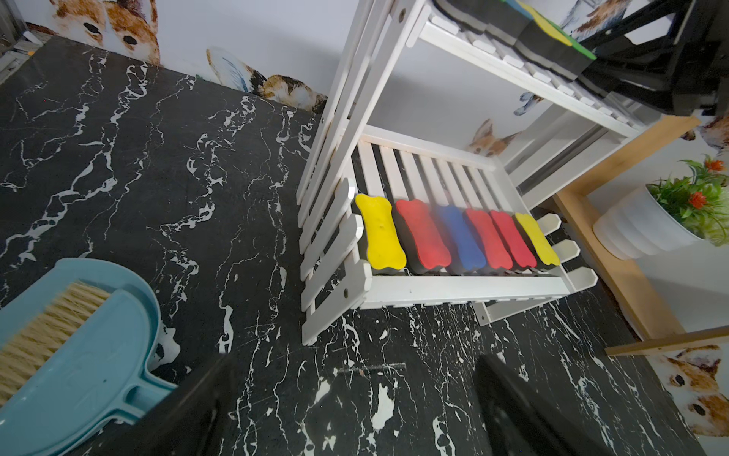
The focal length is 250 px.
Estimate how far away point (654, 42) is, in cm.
21.2
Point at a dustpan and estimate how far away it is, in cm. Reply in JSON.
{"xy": [95, 385], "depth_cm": 19.8}
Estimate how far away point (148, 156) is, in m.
0.34
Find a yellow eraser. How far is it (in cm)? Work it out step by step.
Location: (385, 254)
Edge pixels: (374, 196), (388, 267)
Apparent span = √((388 - 374)² + (267 - 196)²) = 72 px
True span ≈ 6.6 cm
Depth = focal length · true span / apparent span = 250 · 6.6 / 72 = 22.9 cm
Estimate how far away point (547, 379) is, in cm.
40.1
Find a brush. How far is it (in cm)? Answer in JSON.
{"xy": [54, 334], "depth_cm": 21.0}
